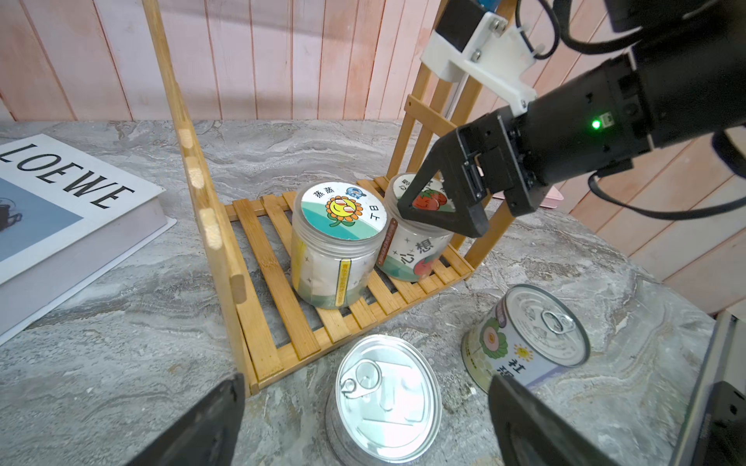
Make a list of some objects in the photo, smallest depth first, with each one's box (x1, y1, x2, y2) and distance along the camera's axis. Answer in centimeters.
- silver tin can: [325, 335, 442, 466], 17.1 cm
- round jar with lid: [291, 181, 387, 309], 19.5 cm
- silver tin can: [462, 284, 590, 391], 21.2 cm

